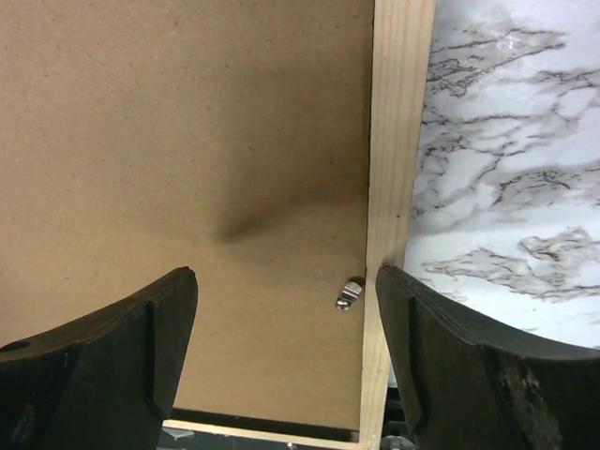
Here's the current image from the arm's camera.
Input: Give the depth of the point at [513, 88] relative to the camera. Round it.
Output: 5 in
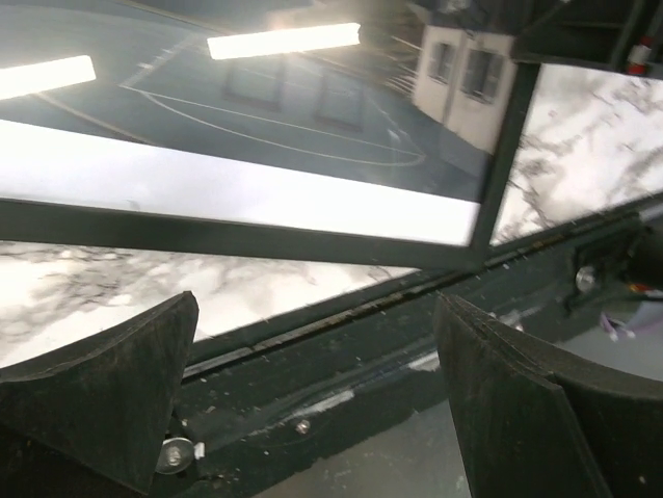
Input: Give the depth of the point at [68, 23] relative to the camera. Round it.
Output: 8 in
